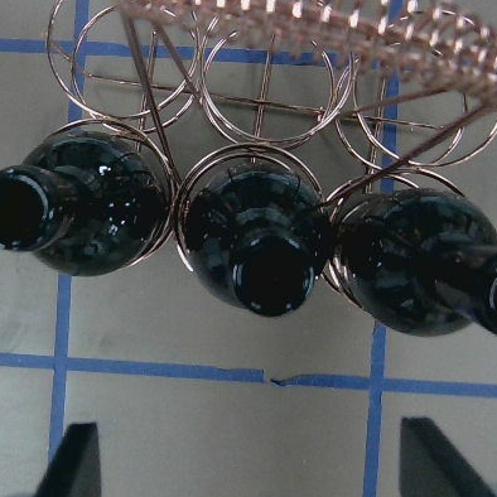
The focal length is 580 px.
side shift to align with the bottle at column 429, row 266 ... right by 8 centimetres
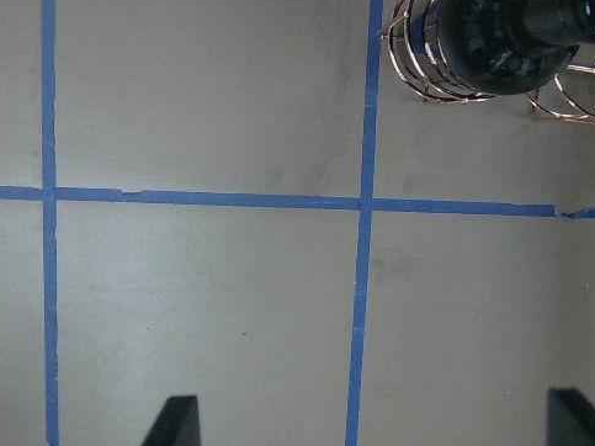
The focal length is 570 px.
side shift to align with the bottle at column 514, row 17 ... right by 7 centimetres
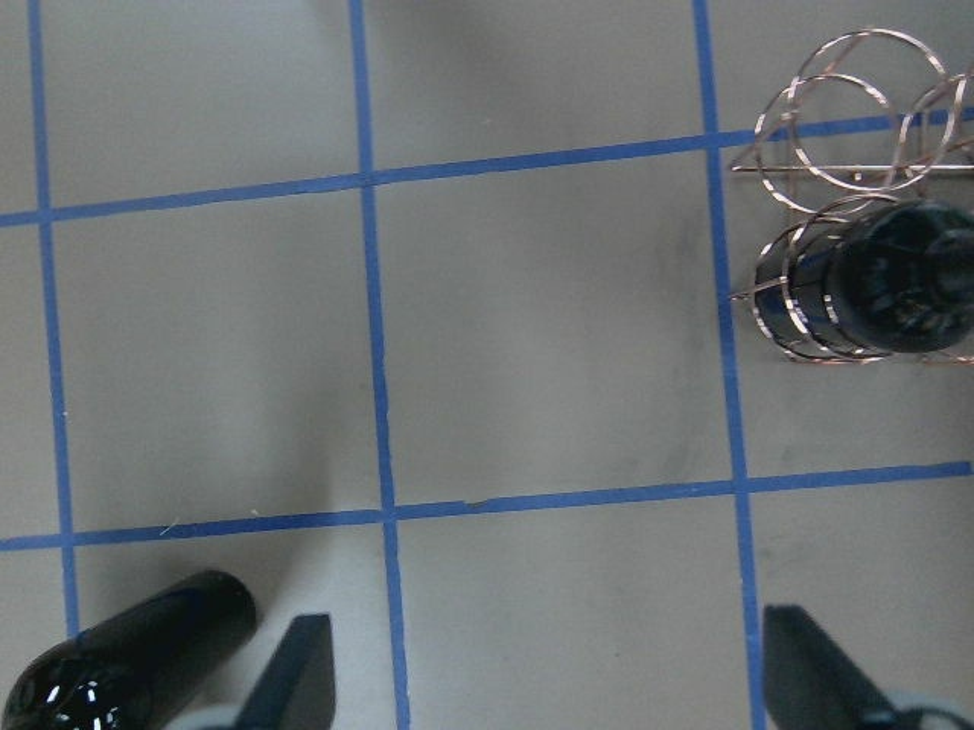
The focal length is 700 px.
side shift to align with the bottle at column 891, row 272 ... right by 16 centimetres
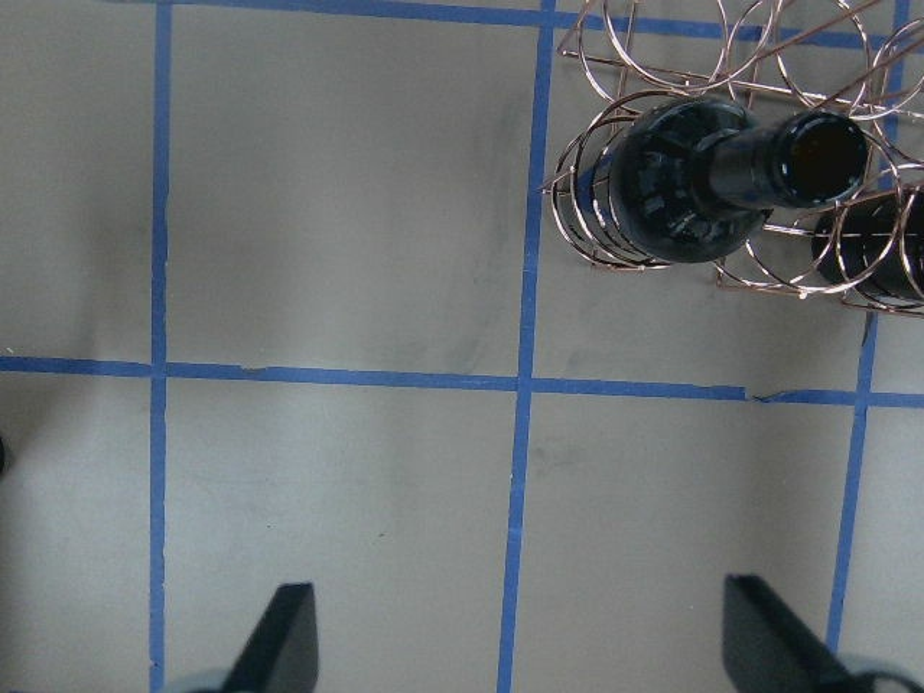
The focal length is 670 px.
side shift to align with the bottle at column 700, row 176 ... right by 8 centimetres
